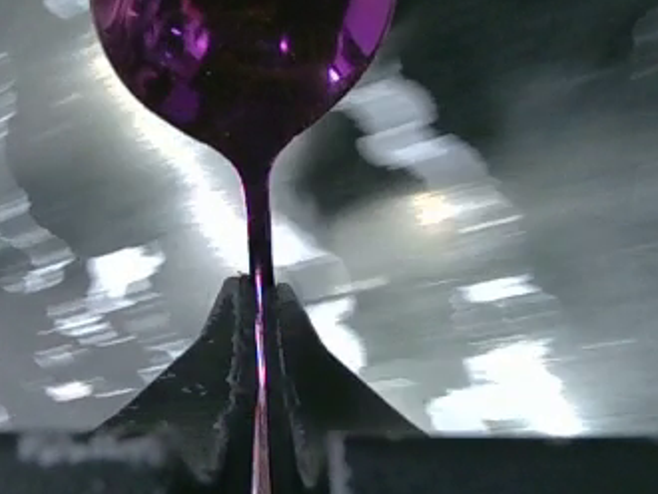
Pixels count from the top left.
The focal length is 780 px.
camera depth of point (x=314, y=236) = 16 centimetres
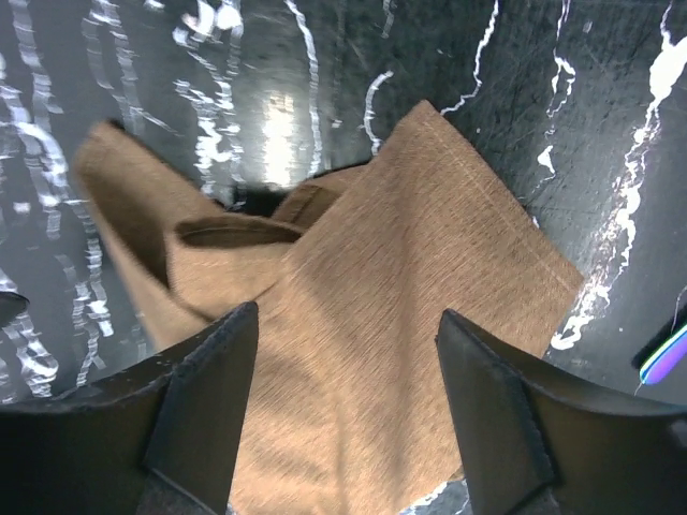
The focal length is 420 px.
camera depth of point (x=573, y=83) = 16 centimetres
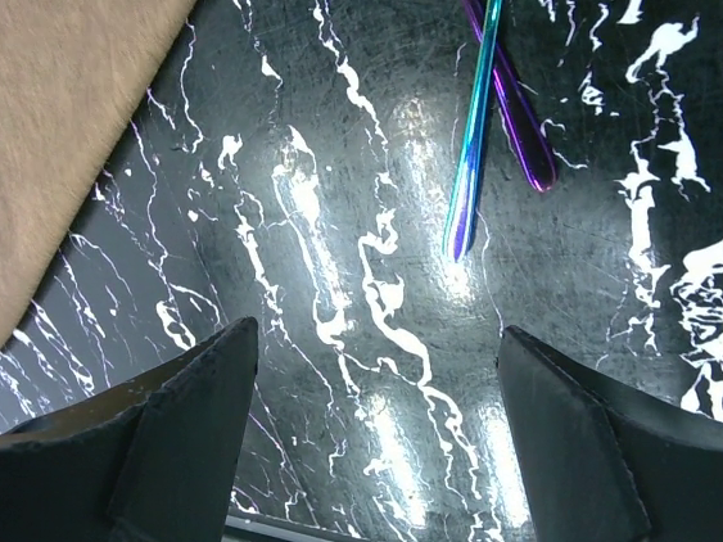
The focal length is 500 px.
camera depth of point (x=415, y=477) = 31 centimetres
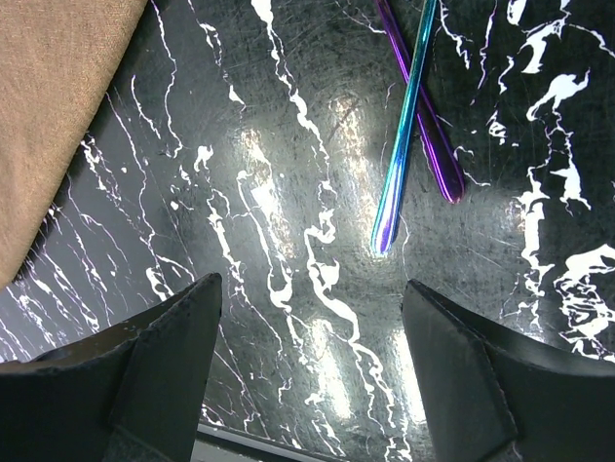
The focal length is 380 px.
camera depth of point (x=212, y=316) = 14 centimetres
